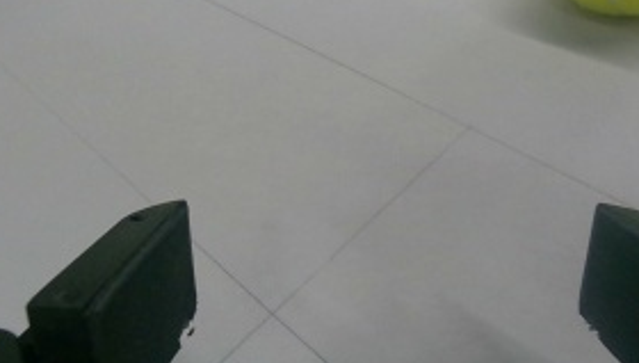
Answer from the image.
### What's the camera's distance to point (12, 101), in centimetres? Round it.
About 22 cm.

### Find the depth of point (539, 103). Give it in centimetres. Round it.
About 17 cm.

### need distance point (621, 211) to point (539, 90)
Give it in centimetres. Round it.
About 10 cm.

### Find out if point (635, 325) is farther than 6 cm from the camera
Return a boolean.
True

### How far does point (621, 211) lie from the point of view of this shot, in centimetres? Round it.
About 9 cm.

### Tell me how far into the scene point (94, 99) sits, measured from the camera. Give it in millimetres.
About 213 mm.

